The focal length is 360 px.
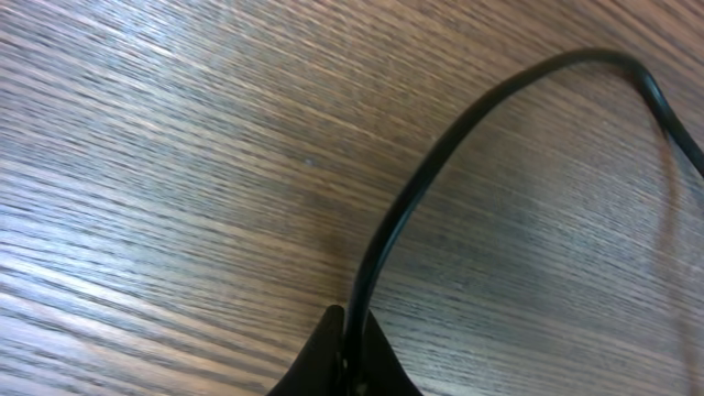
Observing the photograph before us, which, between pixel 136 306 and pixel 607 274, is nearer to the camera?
pixel 136 306

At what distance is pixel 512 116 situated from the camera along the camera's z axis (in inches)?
3.98

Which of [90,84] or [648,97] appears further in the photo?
[648,97]

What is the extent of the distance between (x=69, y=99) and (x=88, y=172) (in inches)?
0.68

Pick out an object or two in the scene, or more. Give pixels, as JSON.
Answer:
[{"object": "cable", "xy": [408, 196]}]

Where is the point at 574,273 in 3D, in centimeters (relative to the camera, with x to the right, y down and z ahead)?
(7.4, 2.5, 11.9)

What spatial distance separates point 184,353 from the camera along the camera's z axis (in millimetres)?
103

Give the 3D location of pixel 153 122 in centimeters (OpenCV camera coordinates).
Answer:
(-4.9, -1.9, 8.7)

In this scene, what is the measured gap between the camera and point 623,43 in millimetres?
101

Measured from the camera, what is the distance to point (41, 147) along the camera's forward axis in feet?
0.28

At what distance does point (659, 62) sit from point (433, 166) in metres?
0.08

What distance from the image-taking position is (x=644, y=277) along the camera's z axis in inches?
4.89

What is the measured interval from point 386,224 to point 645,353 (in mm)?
118

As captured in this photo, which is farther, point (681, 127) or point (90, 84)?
point (681, 127)

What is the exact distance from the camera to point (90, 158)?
86mm

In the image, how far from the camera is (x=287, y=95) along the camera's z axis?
9.0 cm

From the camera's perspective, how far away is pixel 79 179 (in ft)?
0.28
